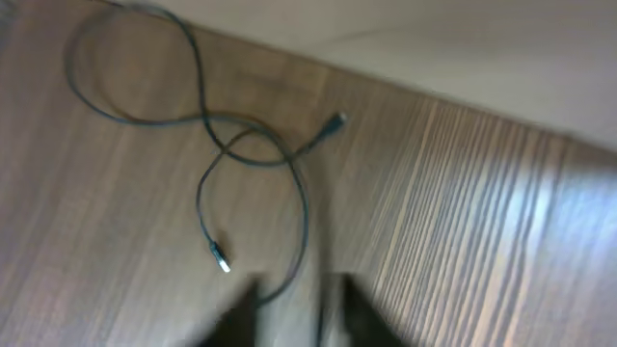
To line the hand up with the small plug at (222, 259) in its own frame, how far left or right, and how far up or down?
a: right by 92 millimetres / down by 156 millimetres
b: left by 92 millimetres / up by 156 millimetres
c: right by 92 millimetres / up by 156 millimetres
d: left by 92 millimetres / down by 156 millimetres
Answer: d
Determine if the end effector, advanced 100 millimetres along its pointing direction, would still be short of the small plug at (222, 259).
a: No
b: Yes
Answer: b
